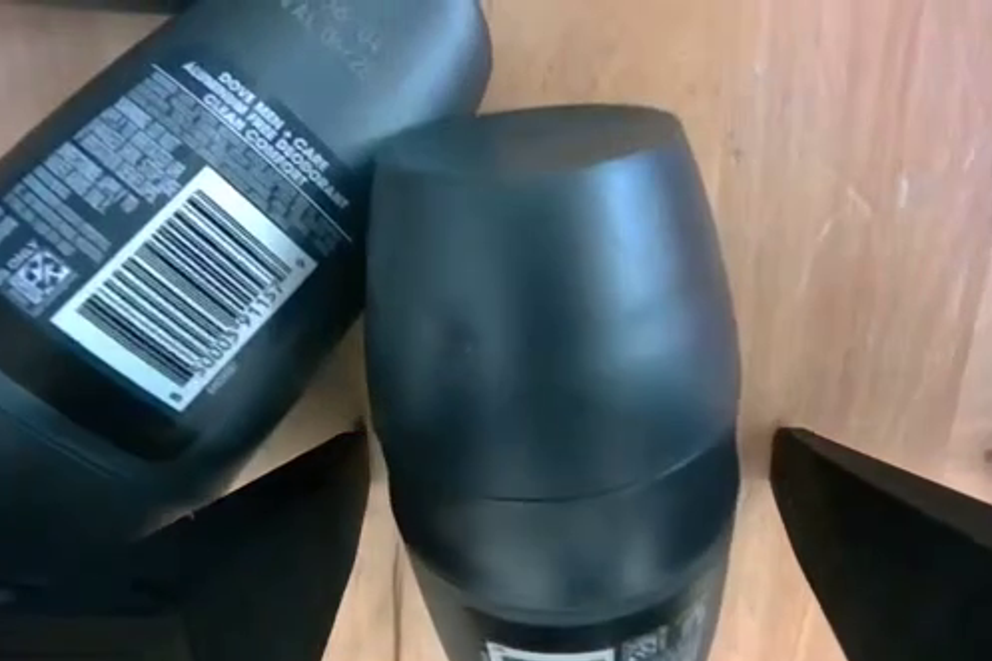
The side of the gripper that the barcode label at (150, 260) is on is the left.
